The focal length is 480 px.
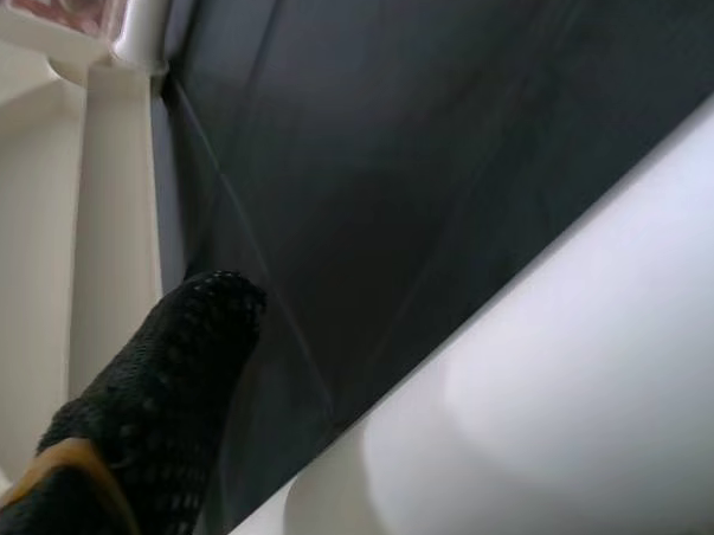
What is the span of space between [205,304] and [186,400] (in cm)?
1.9

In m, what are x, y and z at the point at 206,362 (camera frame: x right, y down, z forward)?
(-0.023, 0.014, 0.073)

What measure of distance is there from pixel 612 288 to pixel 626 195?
0.017m

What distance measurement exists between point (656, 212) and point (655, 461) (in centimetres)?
3.5

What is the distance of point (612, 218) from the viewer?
75 mm

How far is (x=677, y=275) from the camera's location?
6.5cm

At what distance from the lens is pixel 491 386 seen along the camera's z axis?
78 millimetres

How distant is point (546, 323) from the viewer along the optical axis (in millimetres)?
76

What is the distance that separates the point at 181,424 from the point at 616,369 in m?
0.059

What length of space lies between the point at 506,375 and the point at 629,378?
1.8 centimetres

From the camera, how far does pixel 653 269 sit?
0.067 meters

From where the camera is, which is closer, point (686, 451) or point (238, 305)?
point (686, 451)

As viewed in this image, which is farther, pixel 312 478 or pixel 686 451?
pixel 312 478

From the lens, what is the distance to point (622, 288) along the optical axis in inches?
2.70

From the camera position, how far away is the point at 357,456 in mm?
84

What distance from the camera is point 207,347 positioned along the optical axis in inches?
2.94

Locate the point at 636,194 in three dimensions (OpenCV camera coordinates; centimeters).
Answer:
(4.4, -1.2, 7.6)

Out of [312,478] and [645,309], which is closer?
[645,309]

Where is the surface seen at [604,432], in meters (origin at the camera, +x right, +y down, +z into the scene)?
(0.035, 0.023, 0.068)

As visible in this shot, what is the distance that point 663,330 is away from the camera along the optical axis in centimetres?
6.4
